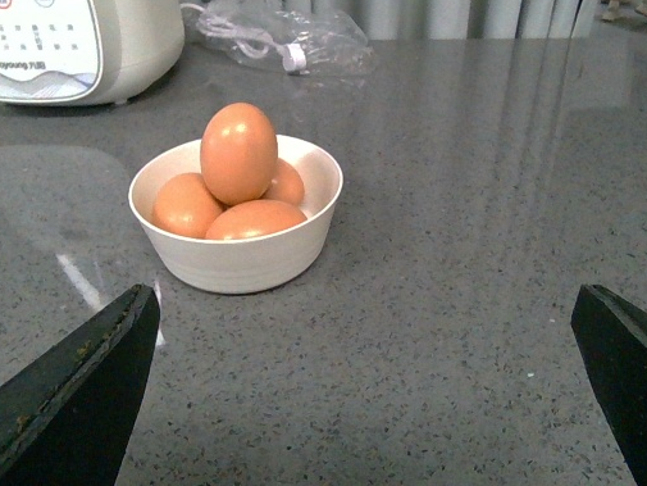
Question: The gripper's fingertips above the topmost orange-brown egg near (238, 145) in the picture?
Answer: no

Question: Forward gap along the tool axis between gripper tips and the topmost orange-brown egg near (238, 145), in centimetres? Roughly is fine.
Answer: 16cm

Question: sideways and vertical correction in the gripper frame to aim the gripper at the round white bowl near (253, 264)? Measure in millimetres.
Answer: left by 39mm, then down by 89mm

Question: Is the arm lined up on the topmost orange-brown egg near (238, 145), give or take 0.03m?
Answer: no

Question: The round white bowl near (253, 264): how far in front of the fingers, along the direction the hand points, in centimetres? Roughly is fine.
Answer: 12cm

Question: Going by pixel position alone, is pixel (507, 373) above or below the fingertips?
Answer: below

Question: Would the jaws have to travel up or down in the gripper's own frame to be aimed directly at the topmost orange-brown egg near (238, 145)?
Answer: down

